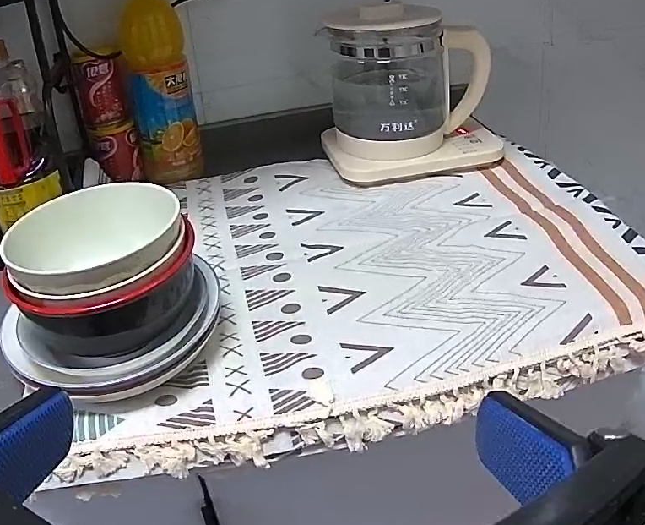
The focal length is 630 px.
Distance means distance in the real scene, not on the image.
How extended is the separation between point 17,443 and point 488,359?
17.43 inches

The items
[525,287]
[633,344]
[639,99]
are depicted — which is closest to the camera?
[633,344]

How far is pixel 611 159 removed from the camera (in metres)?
1.10

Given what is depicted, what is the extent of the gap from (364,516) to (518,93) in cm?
70.8

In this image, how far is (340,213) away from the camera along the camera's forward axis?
0.70 meters

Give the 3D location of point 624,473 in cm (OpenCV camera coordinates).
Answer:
(4.3, 3.0, 7.9)

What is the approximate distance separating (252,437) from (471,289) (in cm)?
24.3

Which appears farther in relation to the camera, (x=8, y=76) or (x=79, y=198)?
(x=8, y=76)

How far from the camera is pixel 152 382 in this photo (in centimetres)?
45.9

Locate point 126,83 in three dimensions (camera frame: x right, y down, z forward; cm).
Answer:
(-25.1, -23.1, 76.1)

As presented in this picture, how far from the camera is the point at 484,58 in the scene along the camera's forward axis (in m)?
0.75

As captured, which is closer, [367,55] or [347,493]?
[347,493]

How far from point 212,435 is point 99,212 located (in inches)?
8.66

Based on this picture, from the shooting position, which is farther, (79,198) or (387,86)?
(387,86)

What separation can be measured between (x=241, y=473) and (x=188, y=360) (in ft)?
0.40

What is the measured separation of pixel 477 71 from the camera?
756 millimetres

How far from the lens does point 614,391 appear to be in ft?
2.05

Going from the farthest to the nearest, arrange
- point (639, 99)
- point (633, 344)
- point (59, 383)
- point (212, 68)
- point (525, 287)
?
point (639, 99) → point (212, 68) → point (525, 287) → point (633, 344) → point (59, 383)

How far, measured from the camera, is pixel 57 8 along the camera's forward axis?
2.292 ft

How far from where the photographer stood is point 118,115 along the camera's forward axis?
2.489 ft

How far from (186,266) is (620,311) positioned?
1.261 ft

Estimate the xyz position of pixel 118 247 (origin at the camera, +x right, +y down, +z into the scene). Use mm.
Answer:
(-178, -13, 531)

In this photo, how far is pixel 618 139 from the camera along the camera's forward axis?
108.2 cm
